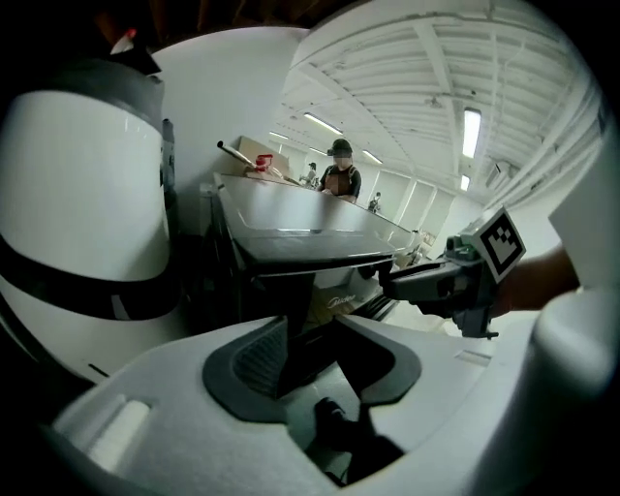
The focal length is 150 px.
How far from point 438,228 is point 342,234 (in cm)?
611.5

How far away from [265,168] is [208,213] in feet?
1.564

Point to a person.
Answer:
(341,177)

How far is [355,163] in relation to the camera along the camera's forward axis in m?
5.452

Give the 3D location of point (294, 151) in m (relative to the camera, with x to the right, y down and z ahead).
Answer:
(-0.681, -3.983, 5.557)

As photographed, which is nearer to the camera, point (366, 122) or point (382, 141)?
point (366, 122)

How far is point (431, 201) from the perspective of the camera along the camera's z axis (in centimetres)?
431.8

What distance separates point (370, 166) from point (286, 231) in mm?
6383

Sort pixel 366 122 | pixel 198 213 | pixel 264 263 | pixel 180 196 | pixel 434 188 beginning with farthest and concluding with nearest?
1. pixel 434 188
2. pixel 366 122
3. pixel 198 213
4. pixel 180 196
5. pixel 264 263

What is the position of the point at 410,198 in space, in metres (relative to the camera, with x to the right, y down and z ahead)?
(3.834, -1.815, 4.819)

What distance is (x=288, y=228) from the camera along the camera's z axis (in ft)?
0.536

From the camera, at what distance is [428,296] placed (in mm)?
133

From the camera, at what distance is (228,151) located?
601 mm

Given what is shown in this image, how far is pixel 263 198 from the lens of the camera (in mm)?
264

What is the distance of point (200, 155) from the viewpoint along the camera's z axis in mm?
953

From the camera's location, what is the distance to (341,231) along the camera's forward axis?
0.691 feet

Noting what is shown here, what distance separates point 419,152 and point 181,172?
4.915 metres

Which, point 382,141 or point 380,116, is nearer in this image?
point 380,116
